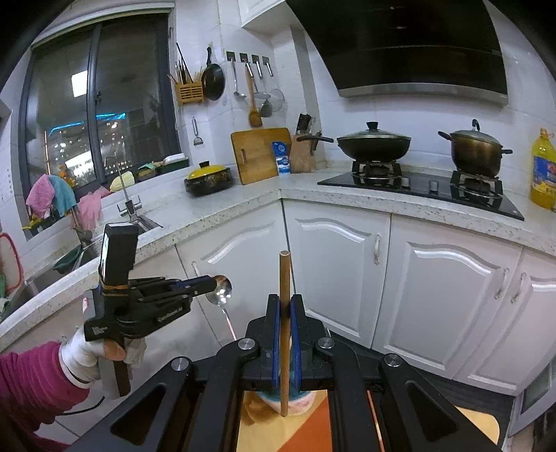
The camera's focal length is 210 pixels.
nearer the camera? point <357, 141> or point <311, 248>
Point <357, 141>.
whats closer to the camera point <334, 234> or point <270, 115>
Point <334, 234>.
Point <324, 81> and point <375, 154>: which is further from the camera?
Point <324, 81>.
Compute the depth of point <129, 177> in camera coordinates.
Approx. 856 millimeters.
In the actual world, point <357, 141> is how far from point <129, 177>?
Approx. 1068 millimeters.
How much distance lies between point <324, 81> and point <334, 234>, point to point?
Approx. 963 millimeters.
